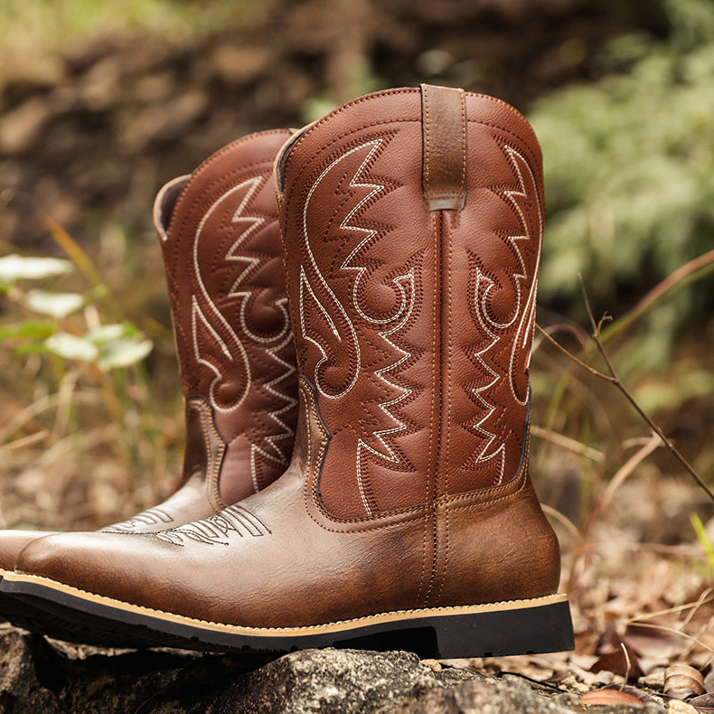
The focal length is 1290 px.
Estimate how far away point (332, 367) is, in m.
0.709
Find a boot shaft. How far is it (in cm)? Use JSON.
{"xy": [415, 293], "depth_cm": 69.3}
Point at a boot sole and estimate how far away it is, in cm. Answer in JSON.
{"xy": [352, 632], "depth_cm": 68.0}
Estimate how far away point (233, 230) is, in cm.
79.2
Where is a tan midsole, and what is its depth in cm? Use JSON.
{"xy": [285, 632], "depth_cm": 66.3}
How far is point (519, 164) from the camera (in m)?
0.712
